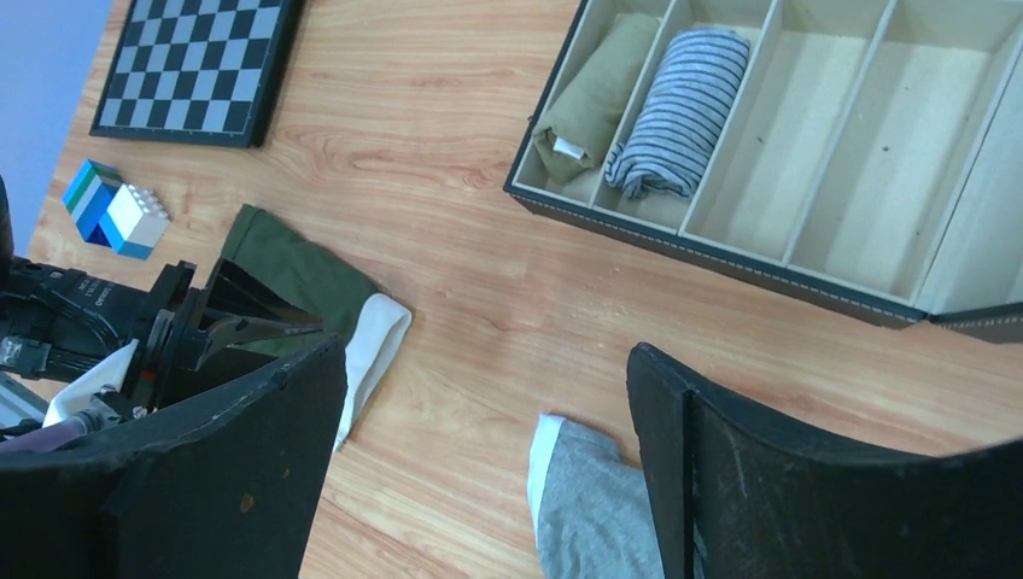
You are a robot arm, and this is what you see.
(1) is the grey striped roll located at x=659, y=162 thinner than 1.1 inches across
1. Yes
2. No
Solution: 2.
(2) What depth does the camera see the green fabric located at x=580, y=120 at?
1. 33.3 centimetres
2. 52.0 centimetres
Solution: 1.
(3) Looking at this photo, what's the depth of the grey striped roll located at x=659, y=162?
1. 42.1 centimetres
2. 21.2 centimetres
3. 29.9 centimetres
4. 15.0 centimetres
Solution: 3.
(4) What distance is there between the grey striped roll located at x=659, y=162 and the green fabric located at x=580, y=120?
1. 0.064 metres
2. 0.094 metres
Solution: 1.
